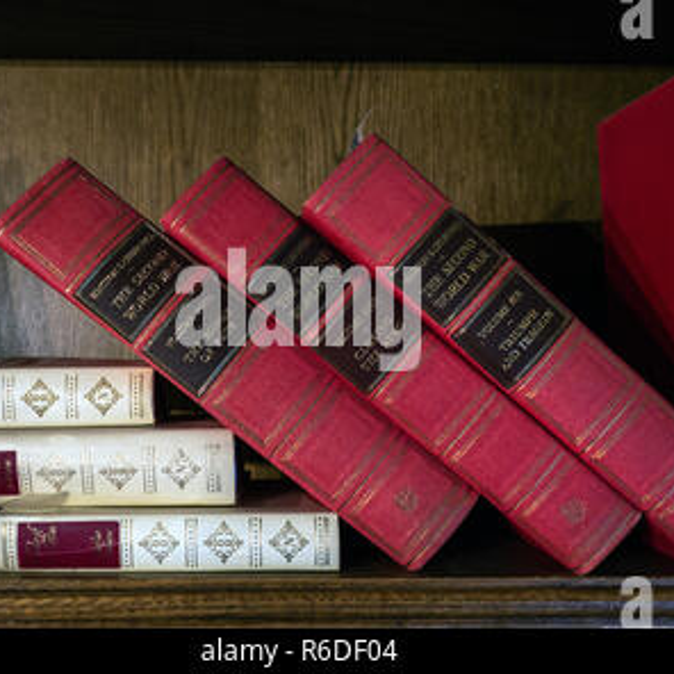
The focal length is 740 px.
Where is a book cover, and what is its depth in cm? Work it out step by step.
Position in the image: (226, 370)
Endpoints: (26, 196), (445, 538)
Apparent span = sqrt((445 - 26)**2 + (538 - 196)**2) = 541 px
True span ~ 23.0 cm
Depth = focal length * true span / apparent span = 740 * 23.0 / 541 = 31.5 cm
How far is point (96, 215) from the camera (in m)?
0.314
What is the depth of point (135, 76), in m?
0.442
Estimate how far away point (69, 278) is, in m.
0.308
